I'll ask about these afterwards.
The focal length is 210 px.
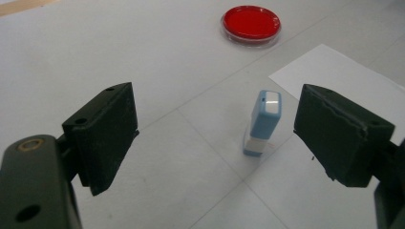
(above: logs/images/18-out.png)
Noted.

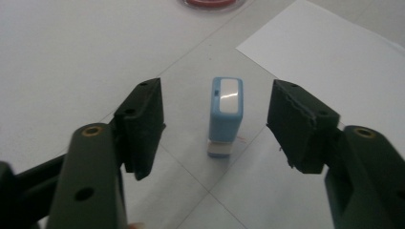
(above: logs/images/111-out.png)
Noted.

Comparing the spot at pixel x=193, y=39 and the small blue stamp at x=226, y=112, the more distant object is the spot at pixel x=193, y=39.
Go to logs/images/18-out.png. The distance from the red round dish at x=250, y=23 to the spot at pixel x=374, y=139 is 246 millimeters.
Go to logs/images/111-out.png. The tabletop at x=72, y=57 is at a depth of 180 millimeters.
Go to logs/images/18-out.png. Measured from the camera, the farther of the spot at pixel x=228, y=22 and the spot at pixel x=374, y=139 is the spot at pixel x=228, y=22.
